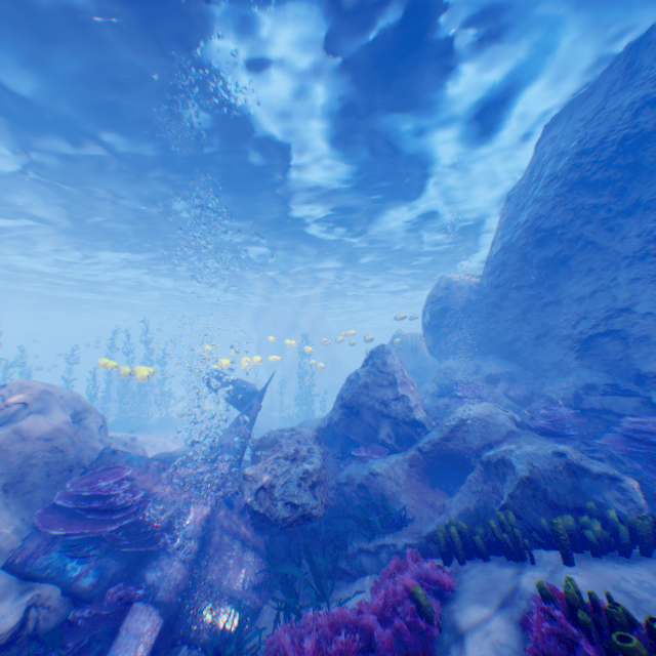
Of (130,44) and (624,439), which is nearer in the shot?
(624,439)

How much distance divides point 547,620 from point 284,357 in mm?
39539

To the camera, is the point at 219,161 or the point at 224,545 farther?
the point at 219,161

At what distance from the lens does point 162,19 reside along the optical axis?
7910 millimetres

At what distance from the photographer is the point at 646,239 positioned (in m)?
8.80

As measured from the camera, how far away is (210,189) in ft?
50.4

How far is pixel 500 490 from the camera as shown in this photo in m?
6.22

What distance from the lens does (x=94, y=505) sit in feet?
20.0

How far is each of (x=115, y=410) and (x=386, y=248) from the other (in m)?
29.1

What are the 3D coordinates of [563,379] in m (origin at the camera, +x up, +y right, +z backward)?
(-1.54, 6.98, -9.73)

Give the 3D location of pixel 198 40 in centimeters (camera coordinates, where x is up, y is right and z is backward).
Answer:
(737, -332, -841)

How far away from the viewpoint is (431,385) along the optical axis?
13070 mm

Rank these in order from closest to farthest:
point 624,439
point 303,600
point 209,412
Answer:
1. point 303,600
2. point 624,439
3. point 209,412

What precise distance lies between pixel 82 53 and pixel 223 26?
4.04 m

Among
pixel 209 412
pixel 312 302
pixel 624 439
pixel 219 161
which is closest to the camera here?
pixel 624 439

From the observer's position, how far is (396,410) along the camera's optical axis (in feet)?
33.3

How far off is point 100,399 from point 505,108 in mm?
37171

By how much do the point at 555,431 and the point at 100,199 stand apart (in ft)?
68.2

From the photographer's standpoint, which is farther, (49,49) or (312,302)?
(312,302)

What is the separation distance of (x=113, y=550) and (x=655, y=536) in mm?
8891

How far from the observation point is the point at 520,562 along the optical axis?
4953 mm

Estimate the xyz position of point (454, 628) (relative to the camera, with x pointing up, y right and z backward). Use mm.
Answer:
(-3887, 1636, -4238)

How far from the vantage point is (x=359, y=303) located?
43.1m
